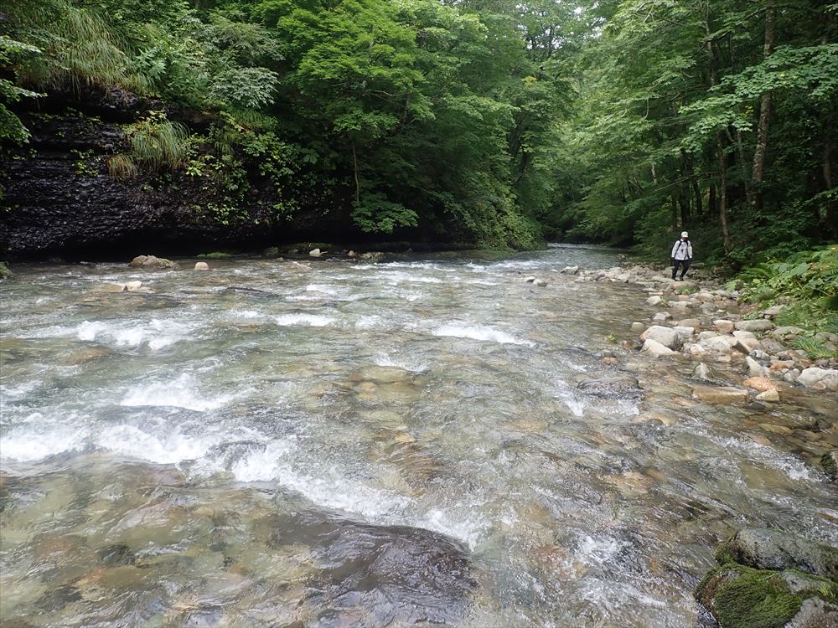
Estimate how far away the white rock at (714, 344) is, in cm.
574.2
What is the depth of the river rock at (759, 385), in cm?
466.6
